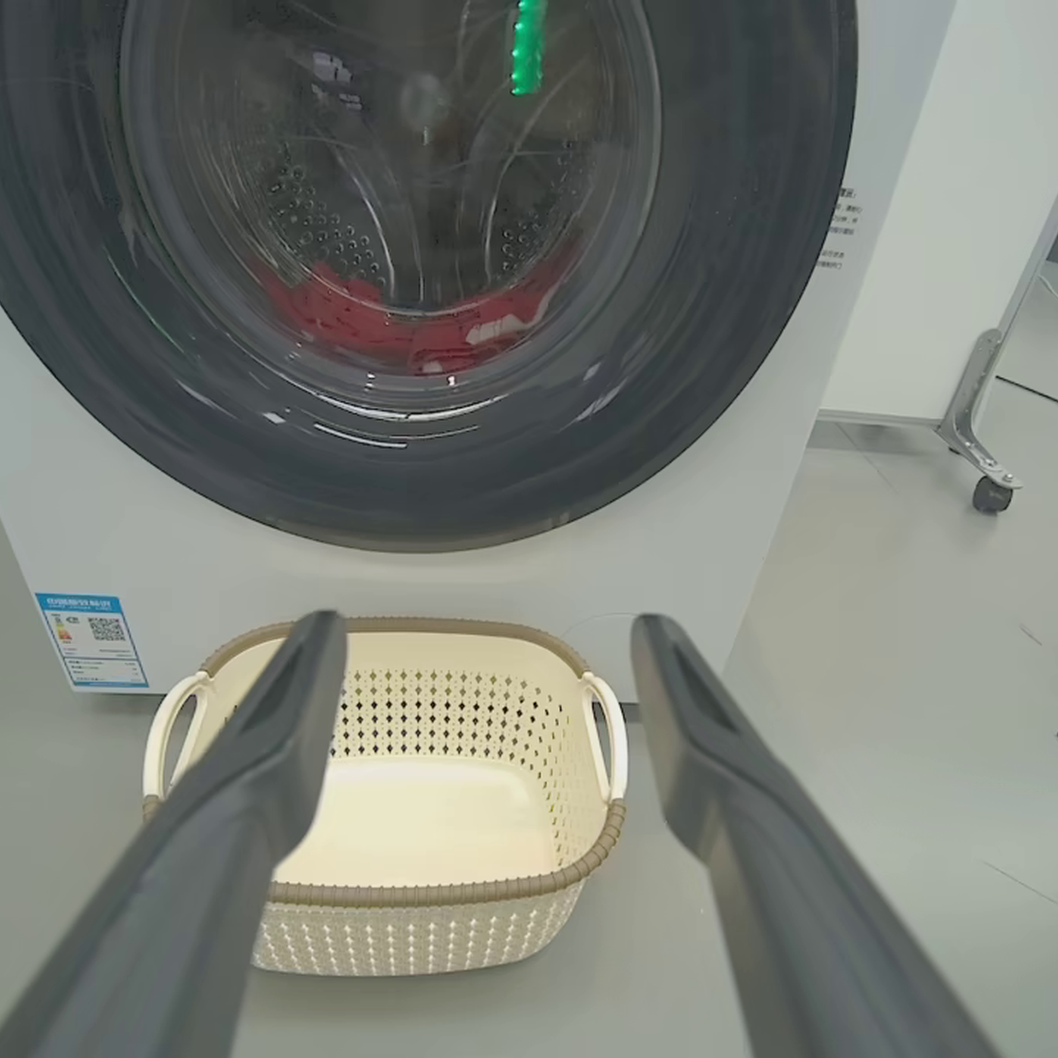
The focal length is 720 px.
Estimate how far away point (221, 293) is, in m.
0.428
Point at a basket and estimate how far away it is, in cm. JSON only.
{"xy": [451, 850], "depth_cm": 53.1}
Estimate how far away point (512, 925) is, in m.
0.416
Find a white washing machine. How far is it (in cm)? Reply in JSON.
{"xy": [393, 266], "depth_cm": 45.2}
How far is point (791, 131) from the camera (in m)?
0.350
